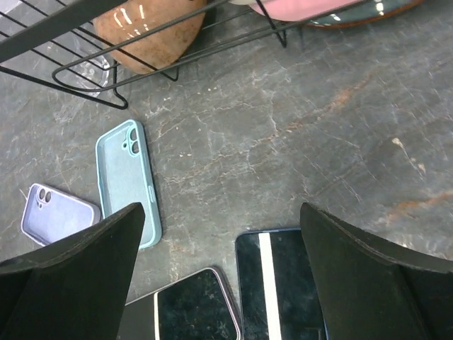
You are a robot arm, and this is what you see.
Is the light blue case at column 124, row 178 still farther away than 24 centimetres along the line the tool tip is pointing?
No.
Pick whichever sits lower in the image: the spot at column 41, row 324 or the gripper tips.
The spot at column 41, row 324 is lower in the image.
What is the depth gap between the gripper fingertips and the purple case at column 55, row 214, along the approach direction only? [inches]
5.0 inches or so.
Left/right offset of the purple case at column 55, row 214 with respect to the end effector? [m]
About 0.238 metres left, I think.
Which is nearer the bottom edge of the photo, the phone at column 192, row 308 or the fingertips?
The phone at column 192, row 308 is nearer the bottom of the photo than the fingertips.
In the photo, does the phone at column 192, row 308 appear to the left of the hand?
Yes.
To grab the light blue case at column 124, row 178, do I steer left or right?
Left, as far as I can tell.
